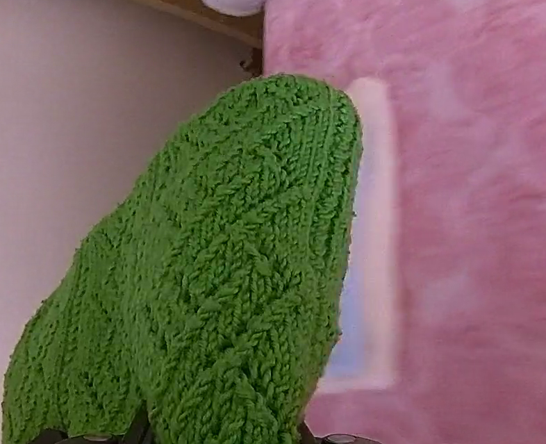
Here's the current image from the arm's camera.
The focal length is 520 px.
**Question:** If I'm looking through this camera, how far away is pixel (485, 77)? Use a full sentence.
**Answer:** Judging by eye, pixel (485, 77) is 0.426 meters from the camera.

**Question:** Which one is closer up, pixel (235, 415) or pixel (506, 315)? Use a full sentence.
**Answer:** Of pixel (235, 415) and pixel (506, 315), the one in front from the camera's view is pixel (235, 415).

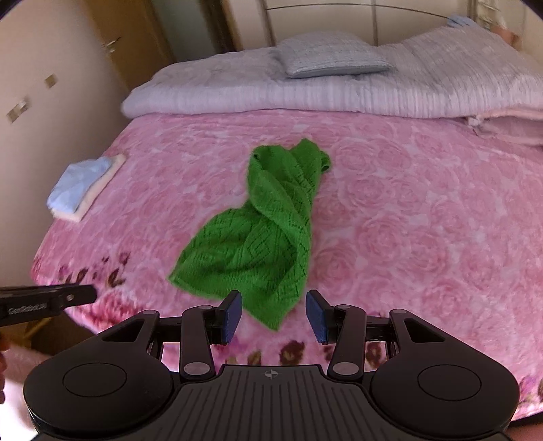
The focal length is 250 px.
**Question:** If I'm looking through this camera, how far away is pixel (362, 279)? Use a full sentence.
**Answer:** Judging by eye, pixel (362, 279) is 0.448 meters from the camera.

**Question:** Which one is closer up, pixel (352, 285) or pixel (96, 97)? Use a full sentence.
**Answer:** Of pixel (352, 285) and pixel (96, 97), the one in front from the camera's view is pixel (352, 285).

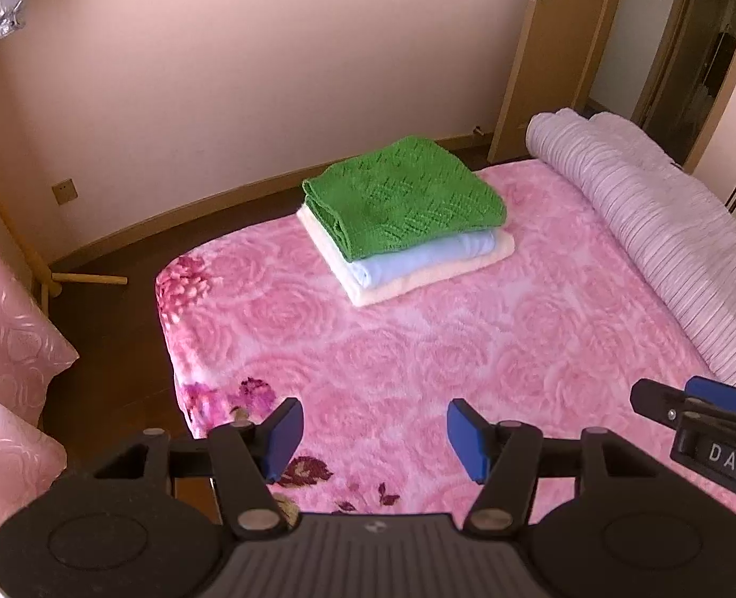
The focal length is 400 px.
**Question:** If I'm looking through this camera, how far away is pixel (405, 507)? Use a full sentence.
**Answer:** Judging by eye, pixel (405, 507) is 0.419 meters from the camera.

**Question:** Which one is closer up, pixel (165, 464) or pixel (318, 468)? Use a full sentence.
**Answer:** Of pixel (165, 464) and pixel (318, 468), the one in front from the camera's view is pixel (165, 464).

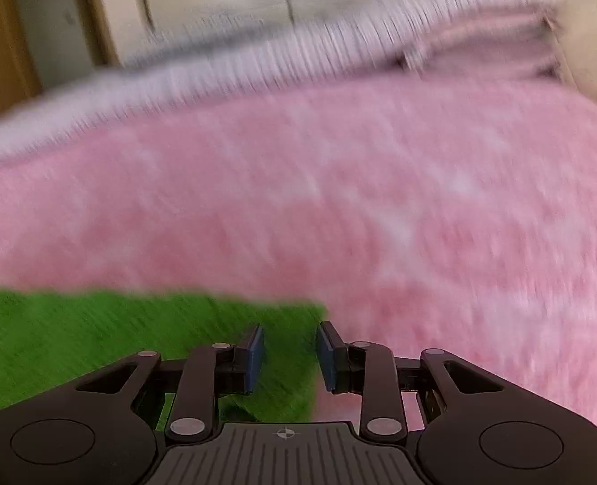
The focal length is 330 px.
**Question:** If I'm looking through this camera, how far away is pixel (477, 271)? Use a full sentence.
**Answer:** Judging by eye, pixel (477, 271) is 0.203 meters from the camera.

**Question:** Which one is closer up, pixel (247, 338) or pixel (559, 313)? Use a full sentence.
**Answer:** Of pixel (247, 338) and pixel (559, 313), the one in front from the camera's view is pixel (247, 338).

